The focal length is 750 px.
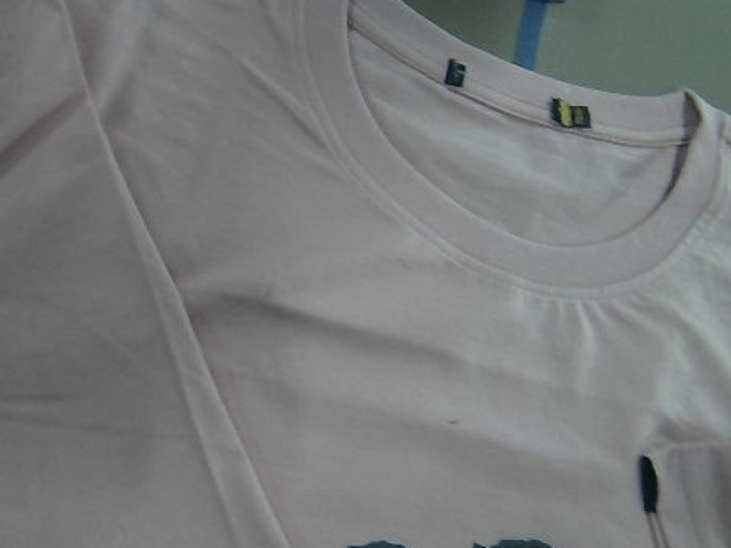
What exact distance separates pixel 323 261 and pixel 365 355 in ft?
0.113

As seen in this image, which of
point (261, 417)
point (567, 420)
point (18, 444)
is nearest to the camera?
point (18, 444)

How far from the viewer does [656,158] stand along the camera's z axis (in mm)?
317

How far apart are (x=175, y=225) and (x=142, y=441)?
6.7 centimetres

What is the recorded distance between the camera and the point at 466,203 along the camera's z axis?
278 millimetres

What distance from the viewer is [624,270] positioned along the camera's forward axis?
0.295m

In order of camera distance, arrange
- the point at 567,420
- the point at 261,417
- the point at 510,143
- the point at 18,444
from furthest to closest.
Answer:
the point at 510,143 > the point at 567,420 > the point at 261,417 > the point at 18,444

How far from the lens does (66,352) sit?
0.215 m

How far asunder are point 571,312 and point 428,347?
61 mm

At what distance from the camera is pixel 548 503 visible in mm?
257

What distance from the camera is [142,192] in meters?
0.236

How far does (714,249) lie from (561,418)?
0.348 feet

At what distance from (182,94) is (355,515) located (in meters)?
0.149

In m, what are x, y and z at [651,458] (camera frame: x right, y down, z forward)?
(0.101, 0.065, 0.275)

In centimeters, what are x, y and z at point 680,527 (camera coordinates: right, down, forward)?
(10.9, 8.8, 27.1)

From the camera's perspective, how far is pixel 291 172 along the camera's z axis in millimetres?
256

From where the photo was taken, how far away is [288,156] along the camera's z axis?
0.845ft

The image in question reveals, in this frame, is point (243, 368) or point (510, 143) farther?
point (510, 143)

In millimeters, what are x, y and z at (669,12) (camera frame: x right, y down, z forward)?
(139, -120, 345)

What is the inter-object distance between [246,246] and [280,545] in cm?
9.2

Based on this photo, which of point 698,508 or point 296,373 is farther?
point 698,508

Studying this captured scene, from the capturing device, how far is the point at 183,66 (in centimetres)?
25.3

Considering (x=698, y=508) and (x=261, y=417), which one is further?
(x=698, y=508)
